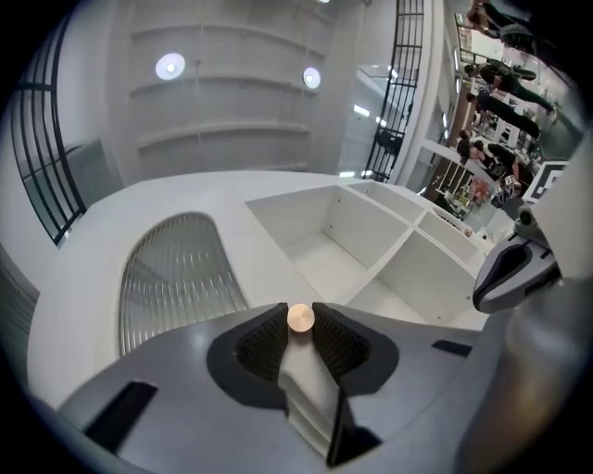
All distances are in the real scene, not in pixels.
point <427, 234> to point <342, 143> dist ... 530 cm
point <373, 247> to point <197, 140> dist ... 450 cm
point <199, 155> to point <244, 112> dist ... 171 cm
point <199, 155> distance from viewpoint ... 303 cm
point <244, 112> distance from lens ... 301 cm
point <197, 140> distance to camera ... 278 cm
